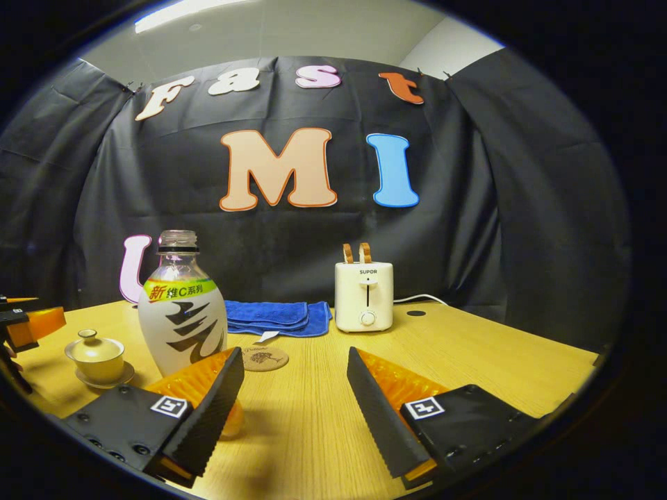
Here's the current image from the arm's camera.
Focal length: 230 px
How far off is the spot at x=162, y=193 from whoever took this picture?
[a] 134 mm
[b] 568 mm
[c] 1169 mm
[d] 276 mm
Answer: [b] 568 mm
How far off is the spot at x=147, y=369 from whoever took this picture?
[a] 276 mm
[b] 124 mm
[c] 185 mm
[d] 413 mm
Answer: [c] 185 mm
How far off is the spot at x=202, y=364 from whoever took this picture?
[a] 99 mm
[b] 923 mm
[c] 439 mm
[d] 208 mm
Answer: [a] 99 mm
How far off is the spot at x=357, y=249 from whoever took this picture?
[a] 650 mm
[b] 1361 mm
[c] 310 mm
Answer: [a] 650 mm
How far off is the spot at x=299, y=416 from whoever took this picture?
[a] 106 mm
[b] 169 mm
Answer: [b] 169 mm
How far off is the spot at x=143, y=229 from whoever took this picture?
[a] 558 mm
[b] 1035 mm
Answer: [a] 558 mm
